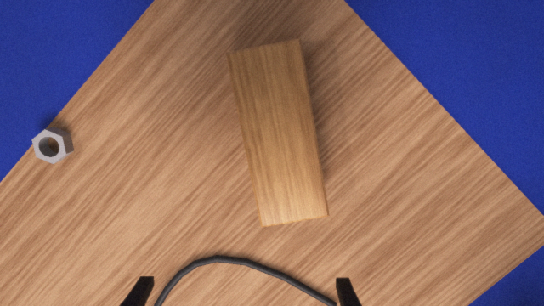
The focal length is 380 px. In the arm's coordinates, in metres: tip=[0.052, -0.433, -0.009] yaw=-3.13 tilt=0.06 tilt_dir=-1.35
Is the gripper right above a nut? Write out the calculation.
Nut: pixel (44, 147)
Going straight down, the gripper lands at: (254, 217)
Gap right in the picture ~ -0.110 m
Gap up in the picture ~ 0.041 m
Picture right, in the arm's axes = (cos(yaw), sin(yaw)) = (cos(-3.13), sin(-3.13)) = (-1.000, -0.012)
Picture up, in the arm's axes = (-sin(yaw), cos(yaw)) = (0.012, -1.000)
Move = gap right * picture right + gap up * picture up = -0.110 * (-1.000, -0.012) + 0.041 * (0.012, -1.000) = (0.110, -0.040) m
Goal = tip + move = (0.052, -0.433) + (0.110, -0.040) = (0.162, -0.473) m
Length of the move = sqrt(0.110**2 + (-0.040)**2) = 0.117 m
Lined up (within 0.02 m)? 0.117 >= 0.02, so no
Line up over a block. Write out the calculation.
Block: pixel (279, 132)
Going straight down, the gripper lands at: (254, 217)
Gap right in the picture ~ 0.014 m
Gap up in the picture ~ 0.054 m
Picture right, in the arm's axes = (cos(yaw), sin(yaw)) = (cos(-3.13), sin(-3.13)) = (-1.000, -0.012)
Picture up, in the arm's axes = (-sin(yaw), cos(yaw)) = (0.012, -1.000)
Move = gap right * picture right + gap up * picture up = 0.014 * (-1.000, -0.012) + 0.054 * (0.012, -1.000) = (-0.013, -0.054) m
Goal = tip + move = (0.052, -0.433) + (-0.013, -0.054) = (0.039, -0.487) m
Length of the move = sqrt((-0.013)**2 + (-0.054)**2) = 0.056 m
Lined up to begin with (within 0.02 m)? 0.056 >= 0.02, so no
